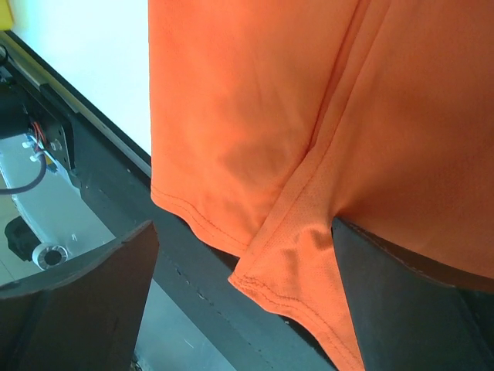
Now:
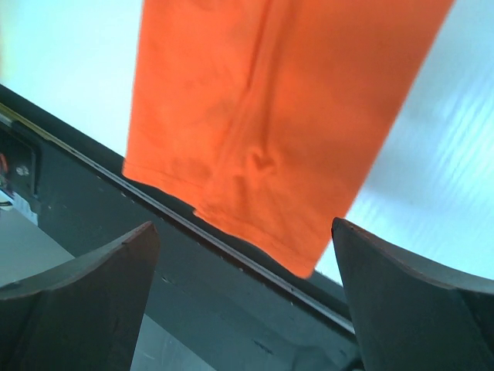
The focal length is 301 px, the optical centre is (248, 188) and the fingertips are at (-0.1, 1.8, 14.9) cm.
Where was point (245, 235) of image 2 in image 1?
[292, 314]
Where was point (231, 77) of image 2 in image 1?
[284, 113]
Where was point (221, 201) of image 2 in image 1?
[263, 274]
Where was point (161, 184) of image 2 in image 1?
[192, 222]
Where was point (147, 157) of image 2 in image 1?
[173, 184]
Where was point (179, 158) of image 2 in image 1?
[212, 193]
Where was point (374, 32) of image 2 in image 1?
out of view
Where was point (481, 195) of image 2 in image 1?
out of view
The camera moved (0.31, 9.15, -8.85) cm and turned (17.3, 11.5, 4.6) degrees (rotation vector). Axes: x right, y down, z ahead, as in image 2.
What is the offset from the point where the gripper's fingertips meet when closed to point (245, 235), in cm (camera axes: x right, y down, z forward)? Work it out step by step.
Same point in image 1: (292, 314)
Lens distortion: small
Without the rotation = (292, 314) rotated by (-17.3, -11.5, -4.6) degrees = (249, 435)
Parallax in y = 435 − 235 = 200 px
Pixels from centre = 435 − 188 = 247 px
Depth = (focal length × move down − pixels from centre × move ahead) ÷ parallax = (301 × 9.15 − 247 × (-8.85)) ÷ 200 = (2754.15 − (-2185.95)) ÷ 200 = 4940.1 ÷ 200 = 24.7 cm
Right of the camera = (x − centre x) × depth ÷ focal length = (245 − 248) × 24.7 ÷ 301 = -0.2 cm
Down from the camera = (y − centre y) × depth ÷ focal length = (235 − 188) × 24.7 ÷ 301 = 3.9 cm
From the fingertips = (right, down, depth) − fingertips = (-0.2, 3.9, 24.7) − (-0.1, 1.8, 14.9) = (-0.1, 2.1, 9.8) cm
Between the fingers? no
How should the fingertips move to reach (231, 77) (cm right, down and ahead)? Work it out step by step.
Same point in image 1: (284, 113)
Lens distortion: small
Without the rotation = (284, 113) rotated by (-17.3, -11.5, -4.6) degrees = (220, 206)
Parallax in y = 206 − 77 = 129 px
Pixels from centre = 206 − 188 = 18 px
Depth = (focal length × move down − pixels from centre × move ahead) ÷ parallax = (301 × 9.15 − 18 × (-8.85)) ÷ 129 = (2754.15 − (-159.3)) ÷ 129 = 2913.45 ÷ 129 = 22.6 cm
Right of the camera = (x − centre x) × depth ÷ focal length = (231 − 248) × 22.6 ÷ 301 = -1.3 cm
Down from the camera = (y − centre y) × depth ÷ focal length = (77 − 188) × 22.6 ÷ 301 = -8.3 cm
From the fingertips = (right, down, depth) − fingertips = (-1.3, -8.3, 22.6) − (-0.1, 1.8, 14.9) = (-1.2, -10.1, 7.7) cm
Between the fingers? no
